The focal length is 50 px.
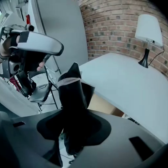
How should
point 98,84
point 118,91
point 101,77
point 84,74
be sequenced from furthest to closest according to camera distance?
1. point 84,74
2. point 101,77
3. point 98,84
4. point 118,91

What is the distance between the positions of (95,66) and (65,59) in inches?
13.43

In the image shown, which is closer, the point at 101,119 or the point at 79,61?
the point at 101,119

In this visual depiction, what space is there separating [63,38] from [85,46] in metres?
0.335

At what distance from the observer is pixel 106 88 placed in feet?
0.540

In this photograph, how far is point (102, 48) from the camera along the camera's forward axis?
553mm

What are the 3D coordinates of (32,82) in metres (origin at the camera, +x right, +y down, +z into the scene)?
(-0.975, -0.038, 0.649)

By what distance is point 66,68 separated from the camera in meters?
0.513

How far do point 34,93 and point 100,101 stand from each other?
0.940m

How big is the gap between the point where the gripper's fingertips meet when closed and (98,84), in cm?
12.3

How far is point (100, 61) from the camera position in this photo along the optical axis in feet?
1.071

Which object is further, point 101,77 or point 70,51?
point 70,51

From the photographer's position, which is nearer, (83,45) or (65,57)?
(65,57)

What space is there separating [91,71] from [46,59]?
0.663 ft

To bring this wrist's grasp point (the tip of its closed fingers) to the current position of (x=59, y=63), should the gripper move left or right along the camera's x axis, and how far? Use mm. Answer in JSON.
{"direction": "left", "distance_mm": 207}

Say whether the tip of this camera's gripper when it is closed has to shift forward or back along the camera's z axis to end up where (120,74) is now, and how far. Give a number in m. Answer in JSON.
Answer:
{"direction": "forward", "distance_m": 0.109}

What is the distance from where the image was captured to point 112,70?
240 millimetres

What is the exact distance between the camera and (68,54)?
46.2cm

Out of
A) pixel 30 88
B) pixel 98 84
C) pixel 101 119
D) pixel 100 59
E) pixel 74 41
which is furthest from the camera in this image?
pixel 30 88

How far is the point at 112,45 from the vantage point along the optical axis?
1.483 ft

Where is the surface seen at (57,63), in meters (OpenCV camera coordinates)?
(-0.249, -0.193, 0.402)

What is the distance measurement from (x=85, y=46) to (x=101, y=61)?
0.436 metres

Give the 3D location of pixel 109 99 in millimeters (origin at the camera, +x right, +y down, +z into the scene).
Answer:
(75, 44, 136)

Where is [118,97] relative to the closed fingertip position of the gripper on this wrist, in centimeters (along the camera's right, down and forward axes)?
(12.9, -1.3, 3.1)

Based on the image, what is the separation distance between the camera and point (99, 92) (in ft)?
0.516

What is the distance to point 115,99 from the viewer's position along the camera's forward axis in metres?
0.133
